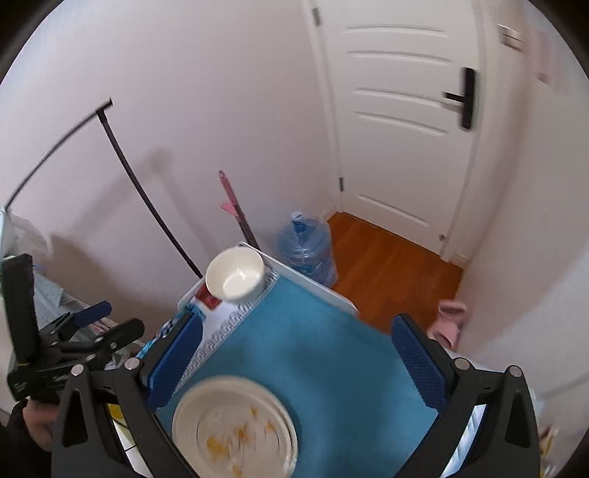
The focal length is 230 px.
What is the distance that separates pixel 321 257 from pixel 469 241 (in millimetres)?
902

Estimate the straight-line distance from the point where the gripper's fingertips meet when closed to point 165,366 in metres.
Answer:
0.08

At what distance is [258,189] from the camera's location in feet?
3.51

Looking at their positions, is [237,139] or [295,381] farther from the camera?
[237,139]

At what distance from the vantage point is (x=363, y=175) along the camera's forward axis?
1.32m

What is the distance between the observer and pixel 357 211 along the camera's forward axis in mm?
1607

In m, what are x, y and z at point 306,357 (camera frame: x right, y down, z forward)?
(0.020, 0.176, 0.346)

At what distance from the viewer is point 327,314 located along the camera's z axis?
389 millimetres

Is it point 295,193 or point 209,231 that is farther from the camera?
point 295,193

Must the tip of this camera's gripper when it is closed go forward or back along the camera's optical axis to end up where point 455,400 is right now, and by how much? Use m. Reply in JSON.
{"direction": "back", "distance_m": 0.084}

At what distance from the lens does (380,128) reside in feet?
3.29

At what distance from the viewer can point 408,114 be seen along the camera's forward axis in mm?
834

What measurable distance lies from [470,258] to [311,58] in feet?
4.84

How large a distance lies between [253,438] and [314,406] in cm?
11.2

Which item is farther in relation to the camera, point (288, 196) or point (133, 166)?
point (288, 196)

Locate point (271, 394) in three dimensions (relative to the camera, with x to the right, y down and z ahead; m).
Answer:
(-0.034, 0.213, 0.287)

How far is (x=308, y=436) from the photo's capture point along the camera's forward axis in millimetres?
257

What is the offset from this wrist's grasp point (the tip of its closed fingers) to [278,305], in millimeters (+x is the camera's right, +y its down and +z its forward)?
(-32, 66, 292)

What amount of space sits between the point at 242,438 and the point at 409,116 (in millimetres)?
1265

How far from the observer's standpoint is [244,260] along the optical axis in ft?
1.52

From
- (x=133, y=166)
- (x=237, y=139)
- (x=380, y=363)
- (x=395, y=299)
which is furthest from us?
(x=395, y=299)

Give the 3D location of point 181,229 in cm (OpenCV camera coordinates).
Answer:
(-46.3, -8.8, 84.3)

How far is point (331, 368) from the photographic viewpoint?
326 mm

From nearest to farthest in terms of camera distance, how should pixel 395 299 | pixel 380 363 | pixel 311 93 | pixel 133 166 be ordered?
pixel 380 363
pixel 133 166
pixel 311 93
pixel 395 299

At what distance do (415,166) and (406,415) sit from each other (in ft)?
3.75

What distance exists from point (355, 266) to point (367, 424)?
1.18 m

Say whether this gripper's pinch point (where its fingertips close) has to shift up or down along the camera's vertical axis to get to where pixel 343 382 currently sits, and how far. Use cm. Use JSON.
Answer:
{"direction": "down", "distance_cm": 16.9}
